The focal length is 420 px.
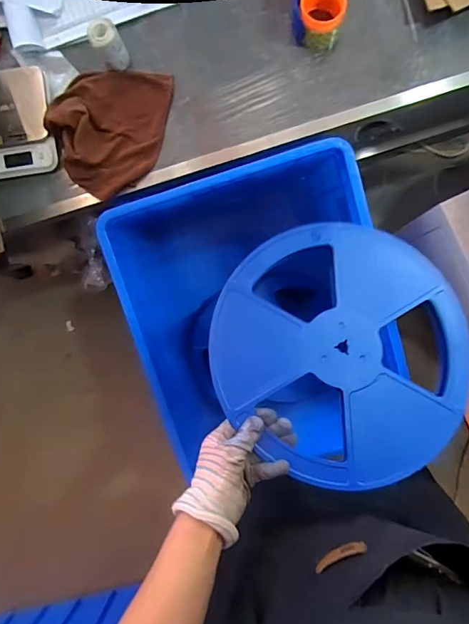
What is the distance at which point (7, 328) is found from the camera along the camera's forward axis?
4.484 feet

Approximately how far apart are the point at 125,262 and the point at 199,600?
0.610 m

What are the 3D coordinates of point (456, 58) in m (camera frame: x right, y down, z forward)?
(0.423, -0.484, 0.787)

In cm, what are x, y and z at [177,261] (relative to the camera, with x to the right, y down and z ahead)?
(-15.9, -14.1, 116.8)

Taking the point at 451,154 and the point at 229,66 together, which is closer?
the point at 229,66

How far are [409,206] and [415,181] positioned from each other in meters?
0.074

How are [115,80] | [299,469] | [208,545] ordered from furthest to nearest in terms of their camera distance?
[115,80], [299,469], [208,545]

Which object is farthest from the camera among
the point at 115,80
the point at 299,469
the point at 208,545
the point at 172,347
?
the point at 172,347

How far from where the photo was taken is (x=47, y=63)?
805 mm

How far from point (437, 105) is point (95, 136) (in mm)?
942

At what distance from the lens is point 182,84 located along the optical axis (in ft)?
2.601

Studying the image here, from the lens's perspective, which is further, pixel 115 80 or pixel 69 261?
pixel 69 261

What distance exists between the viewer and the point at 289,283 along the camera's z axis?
1.007 metres

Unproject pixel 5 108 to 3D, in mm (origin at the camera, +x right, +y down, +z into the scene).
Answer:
(-434, -385, 789)

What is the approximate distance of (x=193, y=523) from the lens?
42.0 cm

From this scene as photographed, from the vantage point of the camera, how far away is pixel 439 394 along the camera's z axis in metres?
0.519

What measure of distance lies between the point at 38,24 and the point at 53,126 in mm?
220

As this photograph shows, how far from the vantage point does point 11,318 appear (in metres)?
1.353

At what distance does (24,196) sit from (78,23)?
0.356 m

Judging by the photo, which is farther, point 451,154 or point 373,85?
point 451,154

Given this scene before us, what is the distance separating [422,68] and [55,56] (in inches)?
27.70

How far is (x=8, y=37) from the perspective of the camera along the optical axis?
0.808 metres

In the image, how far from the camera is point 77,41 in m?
0.844
